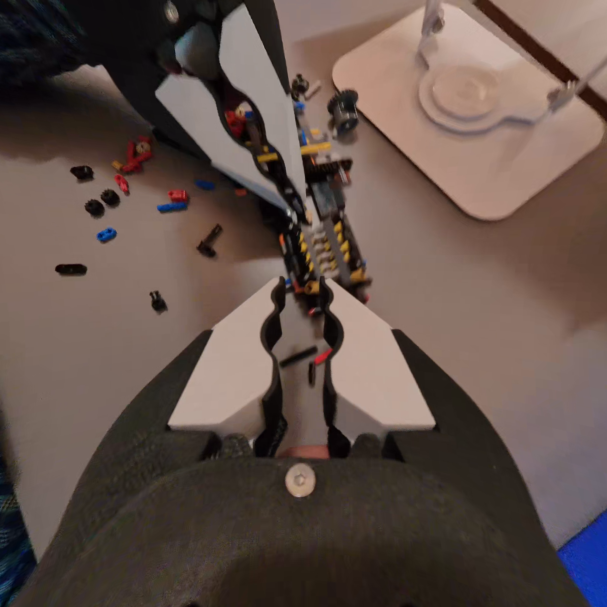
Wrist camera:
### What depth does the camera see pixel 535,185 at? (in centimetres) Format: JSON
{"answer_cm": 22.4}

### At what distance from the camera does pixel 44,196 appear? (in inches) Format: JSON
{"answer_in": 9.2}

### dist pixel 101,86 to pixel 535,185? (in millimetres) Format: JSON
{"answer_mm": 432}

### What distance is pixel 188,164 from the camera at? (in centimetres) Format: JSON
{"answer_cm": 23.9}

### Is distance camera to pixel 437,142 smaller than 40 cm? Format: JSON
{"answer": true}

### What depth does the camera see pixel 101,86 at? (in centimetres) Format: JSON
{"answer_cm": 26.2}

